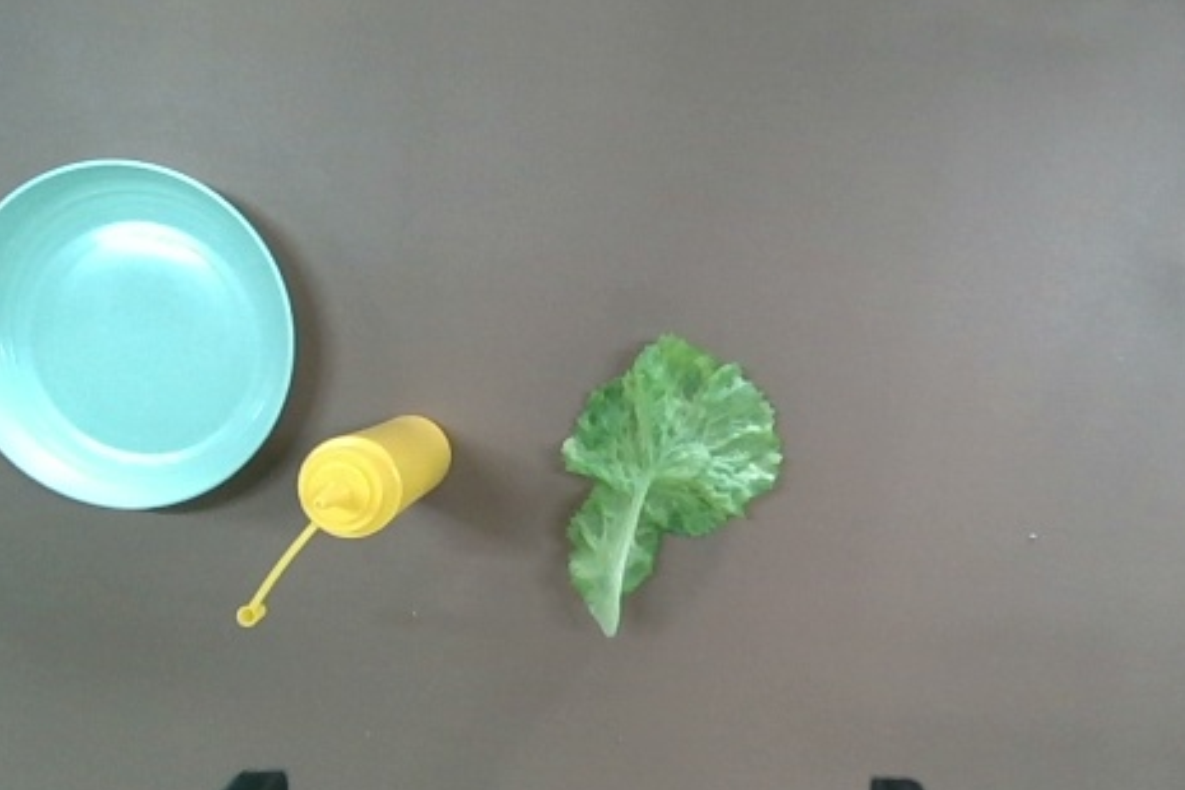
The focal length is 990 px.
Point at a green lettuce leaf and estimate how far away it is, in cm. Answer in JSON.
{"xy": [679, 449], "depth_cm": 57.5}
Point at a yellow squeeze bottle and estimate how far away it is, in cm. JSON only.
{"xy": [360, 477], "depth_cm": 44.5}
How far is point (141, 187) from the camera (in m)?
0.560
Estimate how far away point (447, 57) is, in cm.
56.9
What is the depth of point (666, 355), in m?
0.577
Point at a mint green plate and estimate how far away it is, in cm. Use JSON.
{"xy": [123, 337], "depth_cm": 58.1}
